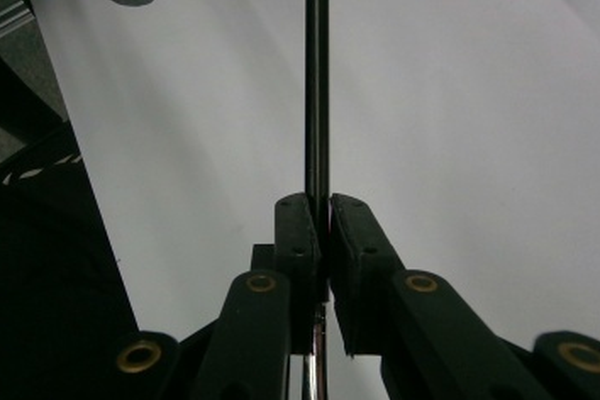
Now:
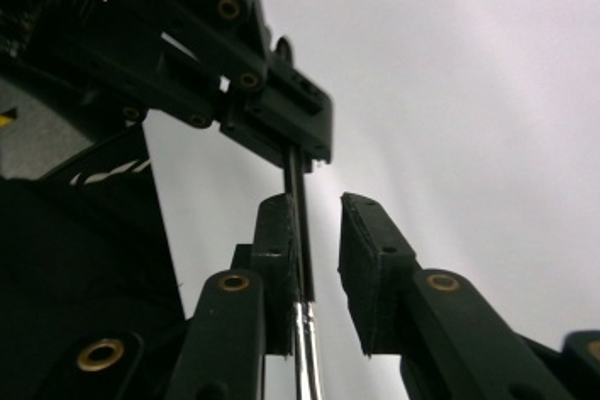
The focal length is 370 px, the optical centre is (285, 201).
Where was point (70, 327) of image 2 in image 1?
[7, 322]
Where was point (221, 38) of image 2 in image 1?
moved
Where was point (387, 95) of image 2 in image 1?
hidden
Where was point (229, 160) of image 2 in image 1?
[156, 134]
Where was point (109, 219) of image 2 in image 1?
[45, 213]
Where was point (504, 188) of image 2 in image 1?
[414, 134]
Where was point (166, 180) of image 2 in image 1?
[94, 161]
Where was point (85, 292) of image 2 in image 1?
[22, 286]
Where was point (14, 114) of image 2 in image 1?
out of view
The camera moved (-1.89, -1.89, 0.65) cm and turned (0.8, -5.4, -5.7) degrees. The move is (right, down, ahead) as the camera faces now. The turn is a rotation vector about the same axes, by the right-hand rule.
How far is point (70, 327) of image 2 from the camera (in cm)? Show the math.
Same point in image 1: (7, 322)
Lens distortion: small
Without the rotation = (7, 322) rotated by (-0.8, 5.4, 5.7) degrees = (47, 295)
Parallax in y = 295 - 327 = -32 px
Pixels from centre = 295 - 201 = 94 px
Depth = (focal length × move down - pixels from centre × move ahead) / parallax = (370 × (-1.89) - 94 × 0.65) / (-32) = (-699.3 - 61.1) / (-32) = -760.4 / (-32) = 23.8 cm
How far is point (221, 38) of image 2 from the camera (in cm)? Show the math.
Same point in image 1: it moved, so can't triangulate
Estimated depth ≈ 9.5 cm
